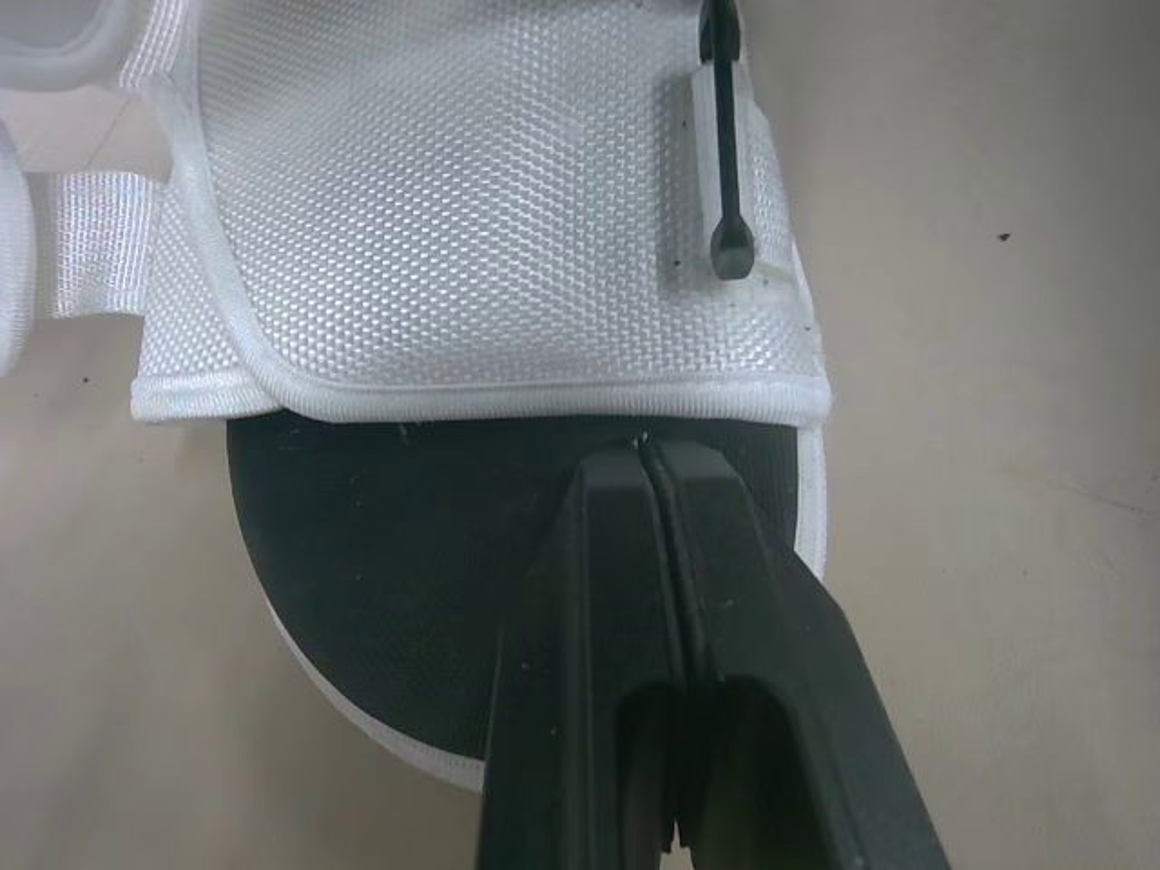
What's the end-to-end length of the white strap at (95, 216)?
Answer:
2.4 centimetres
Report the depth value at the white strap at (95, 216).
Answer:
11.9 centimetres
